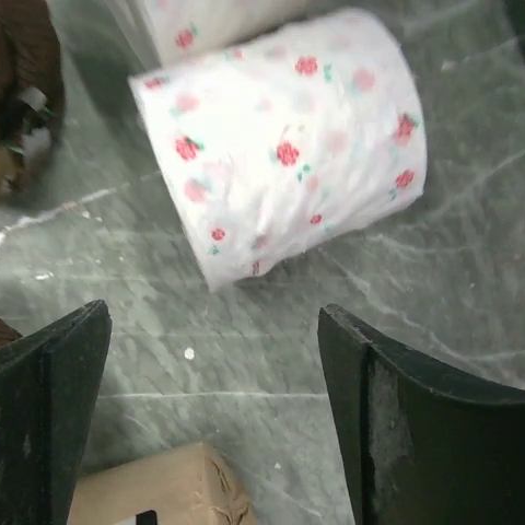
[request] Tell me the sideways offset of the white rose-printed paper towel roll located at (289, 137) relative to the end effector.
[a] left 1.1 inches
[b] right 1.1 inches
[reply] [b] right 1.1 inches
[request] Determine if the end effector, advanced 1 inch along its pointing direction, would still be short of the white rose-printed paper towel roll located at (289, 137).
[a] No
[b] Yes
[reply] [b] Yes
